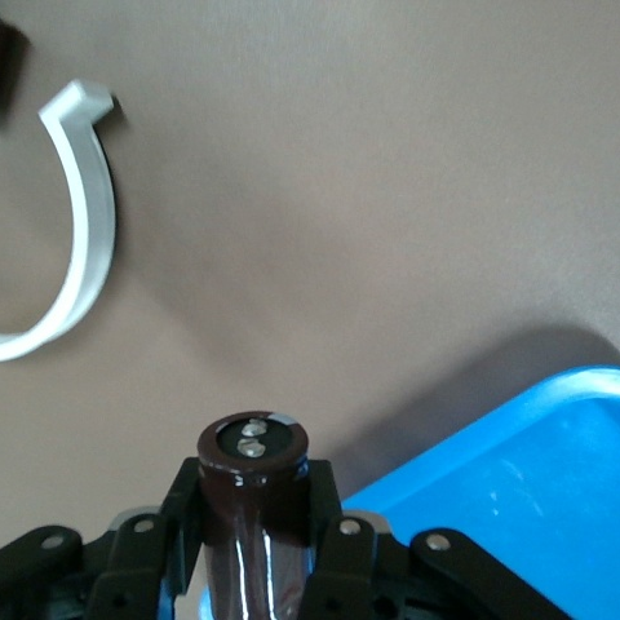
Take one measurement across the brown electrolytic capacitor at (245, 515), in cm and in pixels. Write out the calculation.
Real size ≈ 2.7 cm
Opposite edges: (205, 517), (307, 514)
Apparent size = √((307 − 205)² + (517 − 514)²) = 102 px
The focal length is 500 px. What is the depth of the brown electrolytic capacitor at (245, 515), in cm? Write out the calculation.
Depth = focal length × real size / apparent size = 500 × 2.7 / 102 = 13.2 cm
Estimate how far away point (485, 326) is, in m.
0.23
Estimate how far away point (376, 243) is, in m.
0.23
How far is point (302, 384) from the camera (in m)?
0.26
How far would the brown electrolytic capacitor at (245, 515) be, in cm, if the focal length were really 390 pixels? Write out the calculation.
Depth = focal length × real size / apparent size = 390 × 2.7 / 102 = 10.3 cm
